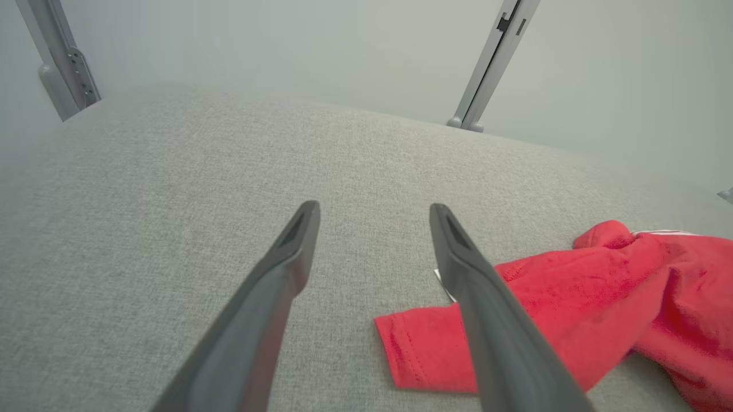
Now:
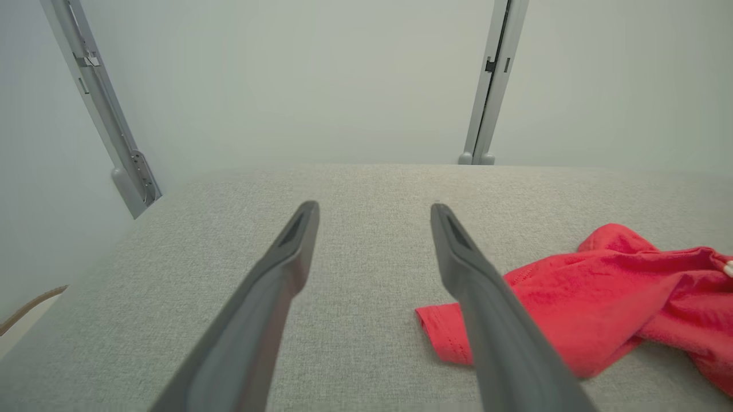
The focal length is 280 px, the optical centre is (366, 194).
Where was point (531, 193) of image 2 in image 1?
[529, 171]
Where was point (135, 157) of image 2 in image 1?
[73, 56]
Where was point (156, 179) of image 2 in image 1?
[96, 86]
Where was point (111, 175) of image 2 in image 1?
[39, 72]
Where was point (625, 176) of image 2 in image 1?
[618, 169]
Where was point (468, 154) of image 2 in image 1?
[458, 120]
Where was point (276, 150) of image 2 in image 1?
[247, 76]
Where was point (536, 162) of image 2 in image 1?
[523, 140]
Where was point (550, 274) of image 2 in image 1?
[553, 267]
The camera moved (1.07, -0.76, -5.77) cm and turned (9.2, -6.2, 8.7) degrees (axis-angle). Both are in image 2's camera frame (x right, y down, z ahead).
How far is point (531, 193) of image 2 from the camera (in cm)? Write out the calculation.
In image 1: (529, 171)
Lens distortion: small
Without the rotation = (529, 171) rotated by (-9.2, 6.2, -8.7) degrees = (569, 187)
Shift in x = 569 - 531 = 38 px
Pixels from centre = 569 - 366 = 203 px
Depth = (focal length · move right - pixels from centre · move ahead) / shift = (280 · 1.07 - 203 · (-5.77)) / 38 = (299.6 - (-1171.31)) / 38 = 1470.91 / 38 = 38.7 cm
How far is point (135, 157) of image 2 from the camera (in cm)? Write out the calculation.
In image 1: (73, 56)
Lens distortion: too large to triangulate
Estimated depth ≈ 82.6 cm
